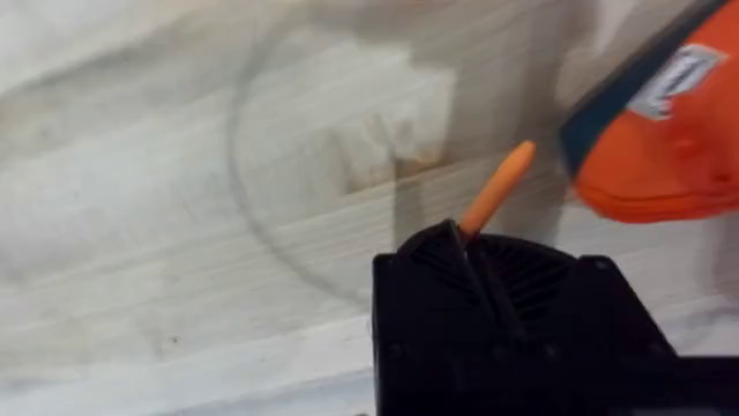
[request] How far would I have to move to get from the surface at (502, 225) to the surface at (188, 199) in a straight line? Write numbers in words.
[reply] twenty-two centimetres
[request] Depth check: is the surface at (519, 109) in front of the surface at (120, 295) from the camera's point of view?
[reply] yes
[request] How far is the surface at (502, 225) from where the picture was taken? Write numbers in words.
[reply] twenty-nine centimetres
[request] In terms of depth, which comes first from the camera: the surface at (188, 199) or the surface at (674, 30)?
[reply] the surface at (674, 30)
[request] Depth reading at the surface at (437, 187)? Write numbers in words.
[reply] twenty-eight centimetres
